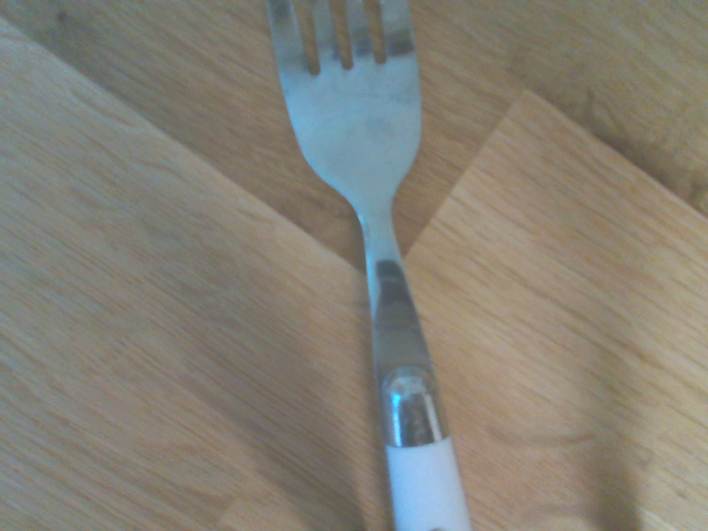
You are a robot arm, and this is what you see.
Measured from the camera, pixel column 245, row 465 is 14 centimetres away.
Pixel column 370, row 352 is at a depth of 14 centimetres.
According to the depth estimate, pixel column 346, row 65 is 14 centimetres from the camera.
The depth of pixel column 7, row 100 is 14 centimetres.
